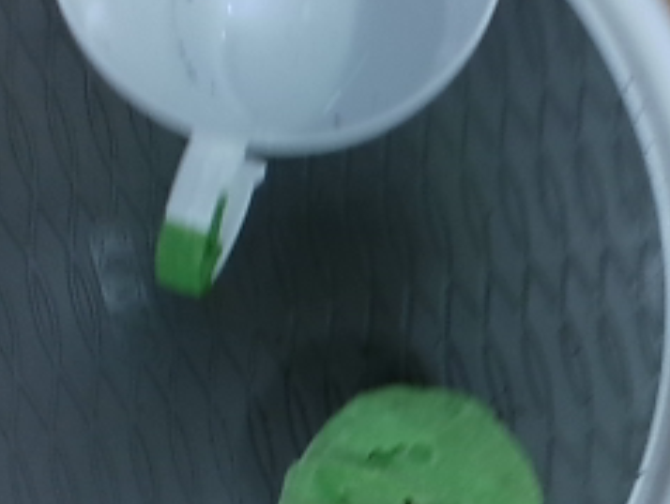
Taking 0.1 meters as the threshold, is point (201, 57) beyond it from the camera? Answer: Yes
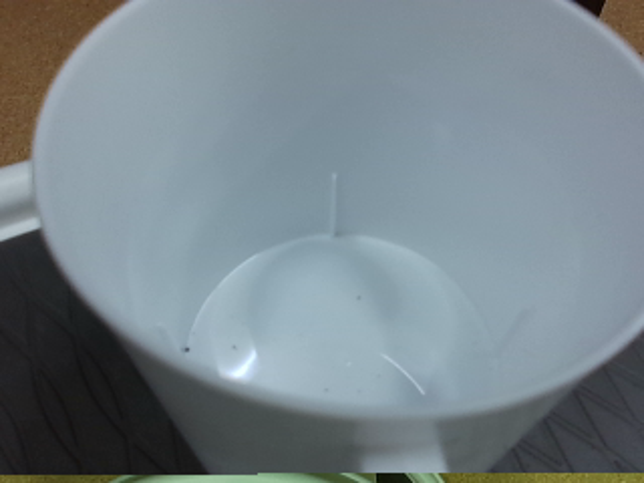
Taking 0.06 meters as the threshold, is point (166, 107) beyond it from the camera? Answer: Yes
